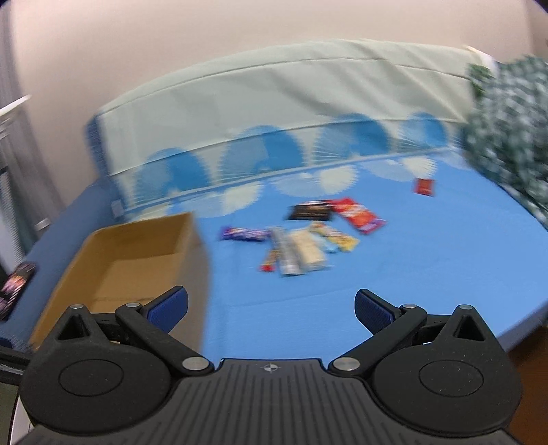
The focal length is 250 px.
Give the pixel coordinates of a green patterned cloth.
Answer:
(510,137)

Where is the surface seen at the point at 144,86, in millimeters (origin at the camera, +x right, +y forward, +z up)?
(-406, 649, 455)

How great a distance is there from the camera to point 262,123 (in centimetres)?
72.2

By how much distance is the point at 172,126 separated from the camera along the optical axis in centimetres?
69.4

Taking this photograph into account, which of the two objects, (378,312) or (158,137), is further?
(158,137)

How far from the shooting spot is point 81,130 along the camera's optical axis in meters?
0.783

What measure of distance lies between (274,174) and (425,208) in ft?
1.499

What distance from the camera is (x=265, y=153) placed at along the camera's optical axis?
2.497ft

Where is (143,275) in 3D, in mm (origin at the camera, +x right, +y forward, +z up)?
(-288, 518, -103)

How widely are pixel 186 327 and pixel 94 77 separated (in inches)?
38.14

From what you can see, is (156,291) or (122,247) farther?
(122,247)

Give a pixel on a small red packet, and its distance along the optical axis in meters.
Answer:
[425,187], 0.640 meters

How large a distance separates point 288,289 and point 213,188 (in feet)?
1.507

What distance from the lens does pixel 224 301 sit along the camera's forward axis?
18.39 inches

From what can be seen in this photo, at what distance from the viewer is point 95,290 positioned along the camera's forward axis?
475 millimetres

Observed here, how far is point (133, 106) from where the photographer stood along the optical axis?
0.656 metres

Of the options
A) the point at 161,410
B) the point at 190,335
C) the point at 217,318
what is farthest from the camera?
the point at 217,318

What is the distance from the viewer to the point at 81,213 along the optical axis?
587 mm

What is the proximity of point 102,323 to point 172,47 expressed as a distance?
0.932 meters
